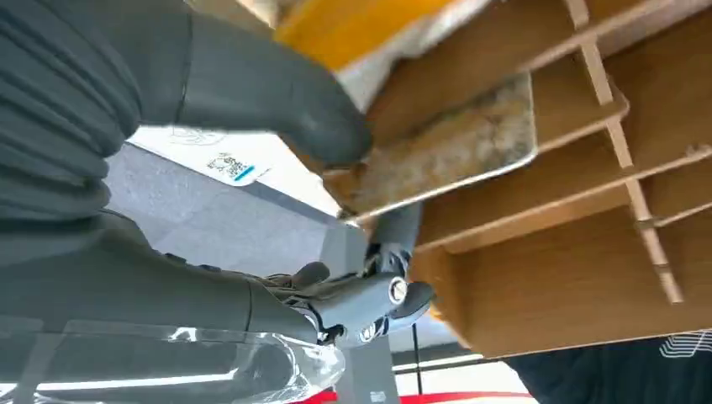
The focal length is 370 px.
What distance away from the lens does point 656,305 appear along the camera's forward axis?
154 millimetres

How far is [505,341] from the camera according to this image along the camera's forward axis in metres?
0.189

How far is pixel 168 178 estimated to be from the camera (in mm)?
1597

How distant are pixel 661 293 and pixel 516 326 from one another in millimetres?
64

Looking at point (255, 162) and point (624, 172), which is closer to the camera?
point (624, 172)

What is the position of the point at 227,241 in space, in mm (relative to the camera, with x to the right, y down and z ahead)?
(-786, 239, 2224)

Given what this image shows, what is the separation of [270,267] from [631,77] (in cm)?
267.0

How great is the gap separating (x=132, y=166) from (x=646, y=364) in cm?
173.1

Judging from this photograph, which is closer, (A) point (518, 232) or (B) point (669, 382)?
(A) point (518, 232)

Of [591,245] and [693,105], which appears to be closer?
[693,105]

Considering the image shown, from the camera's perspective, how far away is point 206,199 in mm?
1779

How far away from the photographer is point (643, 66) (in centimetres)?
12.6

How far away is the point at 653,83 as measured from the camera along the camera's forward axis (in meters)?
0.121

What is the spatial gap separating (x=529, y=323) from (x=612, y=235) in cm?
6.0

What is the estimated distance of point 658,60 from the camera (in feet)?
0.406

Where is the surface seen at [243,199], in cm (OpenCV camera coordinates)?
(-55.6, -1.0, 180.0)

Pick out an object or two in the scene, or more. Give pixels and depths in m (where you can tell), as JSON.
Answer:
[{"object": "box", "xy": [537, 285], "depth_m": 0.190}, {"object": "mottled beige card", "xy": [458, 147]}]

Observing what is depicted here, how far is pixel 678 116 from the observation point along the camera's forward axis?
112 millimetres
